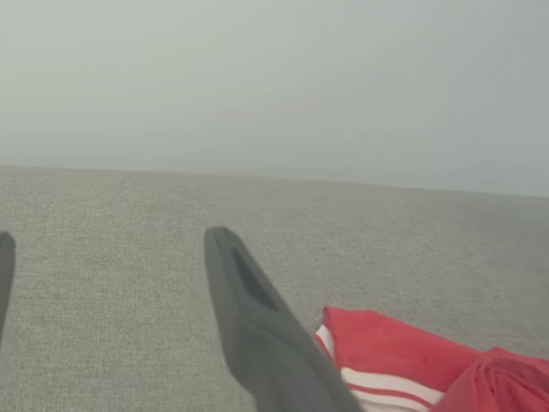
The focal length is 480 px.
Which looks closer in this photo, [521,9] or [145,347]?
[145,347]

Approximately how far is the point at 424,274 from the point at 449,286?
1.8cm

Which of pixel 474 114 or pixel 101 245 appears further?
pixel 474 114

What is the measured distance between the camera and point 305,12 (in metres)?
0.609

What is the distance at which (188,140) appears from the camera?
2.112 feet

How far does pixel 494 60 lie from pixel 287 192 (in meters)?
0.385

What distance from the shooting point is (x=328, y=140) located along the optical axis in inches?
27.66

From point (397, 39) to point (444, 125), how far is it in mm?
148

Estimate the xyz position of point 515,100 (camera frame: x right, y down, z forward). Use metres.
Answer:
(0.314, -0.142, 0.757)

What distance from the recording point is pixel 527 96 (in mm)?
760

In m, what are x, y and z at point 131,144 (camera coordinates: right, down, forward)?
(-0.186, -0.083, 0.624)

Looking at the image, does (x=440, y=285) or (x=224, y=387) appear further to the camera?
(x=440, y=285)

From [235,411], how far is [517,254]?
0.310m

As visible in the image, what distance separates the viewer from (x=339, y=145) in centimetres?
71.0

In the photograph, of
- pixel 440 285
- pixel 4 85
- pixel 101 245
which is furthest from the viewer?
pixel 4 85

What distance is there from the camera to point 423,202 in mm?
537

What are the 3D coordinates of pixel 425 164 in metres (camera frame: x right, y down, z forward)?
(0.206, -0.059, 0.769)

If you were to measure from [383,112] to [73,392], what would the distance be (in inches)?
22.74

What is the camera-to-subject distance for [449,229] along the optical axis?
19.11 inches

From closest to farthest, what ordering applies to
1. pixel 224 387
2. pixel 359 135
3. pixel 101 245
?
pixel 224 387
pixel 101 245
pixel 359 135

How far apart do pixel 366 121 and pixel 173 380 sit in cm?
52.5

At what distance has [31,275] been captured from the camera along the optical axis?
0.291m

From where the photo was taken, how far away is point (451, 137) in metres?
0.759
